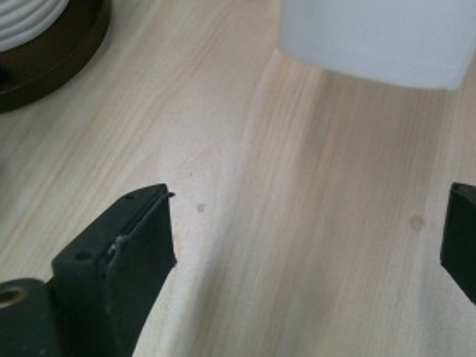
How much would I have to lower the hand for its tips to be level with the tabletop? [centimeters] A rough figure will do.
The tips are 3 cm up.
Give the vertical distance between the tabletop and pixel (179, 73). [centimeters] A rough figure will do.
Its height is 0 cm.
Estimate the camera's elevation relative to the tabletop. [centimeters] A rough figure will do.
The camera is at 14 cm.
